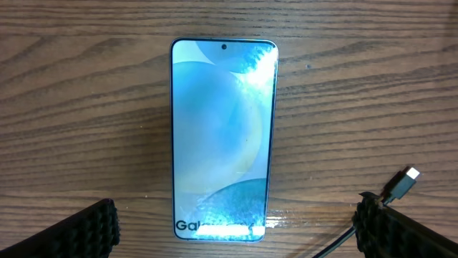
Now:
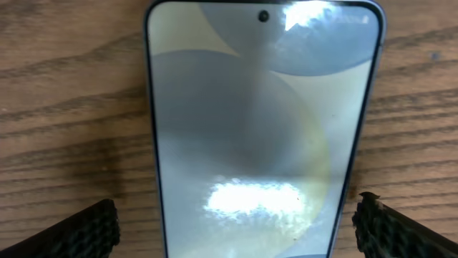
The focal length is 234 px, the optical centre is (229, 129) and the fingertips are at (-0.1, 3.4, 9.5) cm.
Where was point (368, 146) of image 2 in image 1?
[284, 113]
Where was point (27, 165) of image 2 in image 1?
[98, 125]
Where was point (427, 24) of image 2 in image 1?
[302, 52]
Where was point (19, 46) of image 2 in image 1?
[107, 60]
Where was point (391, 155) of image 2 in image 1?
[297, 118]
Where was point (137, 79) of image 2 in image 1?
[164, 76]
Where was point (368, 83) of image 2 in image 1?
[277, 78]
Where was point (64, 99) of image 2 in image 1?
[125, 86]
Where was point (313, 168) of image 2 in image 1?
[254, 123]
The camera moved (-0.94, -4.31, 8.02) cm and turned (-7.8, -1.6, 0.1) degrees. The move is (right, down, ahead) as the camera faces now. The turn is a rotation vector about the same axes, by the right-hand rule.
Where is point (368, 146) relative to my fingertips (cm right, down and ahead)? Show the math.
Same point in image 1: (284, 113)
Lens distortion: small
Without the rotation = (284, 113) rotated by (7.8, 1.6, -0.1) degrees = (292, 80)
Disparity in x = 292 − 368 = -76 px
Pixels from centre = 292 − 229 = 63 px
Depth = (focal length × move right − pixels from centre × move ahead) / disparity = (234 × (-0.94) − 63 × 8.02) / (-76) = (-219.96 − 505.26) / (-76) = -725.22 / (-76) = 9.5 cm
Right of the camera = (x − centre x) × depth / focal length = (368 − 229) × 9.5 / 234 = 5.6 cm
Down from the camera = (y − centre y) × depth / focal length = (146 − 129) × 9.5 / 234 = 0.7 cm
Offset = (right, down, depth) − fingertips = (5.6, 0.7, 9.5) − (-0.1, 3.4, 9.5) = (5.7, -2.7, 0.0) cm
Between the fingers? no
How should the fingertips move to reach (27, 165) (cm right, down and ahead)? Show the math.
Same point in image 1: (98, 125)
Lens distortion: small
Without the rotation = (98, 125) rotated by (7.8, 1.6, -0.1) degrees = (105, 93)
Disparity in x = 105 − 27 = 78 px
Pixels from centre = 105 − 229 = -124 px
Depth = (focal length × move right − pixels from centre × move ahead) / disparity = (234 × (-0.94) − (-124) × 8.02) / 78 = (-219.96 − (-994.48)) / 78 = 774.52 / 78 = 9.9 cm
Right of the camera ≈ -8.7 cm
Down from the camera ≈ 1.6 cm
Offset = (right, down, depth) − fingertips = (-8.7, 1.6, 9.9) − (-0.1, 3.4, 9.5) = (-8.6, -1.8, 0.4) cm
Between the fingers? no
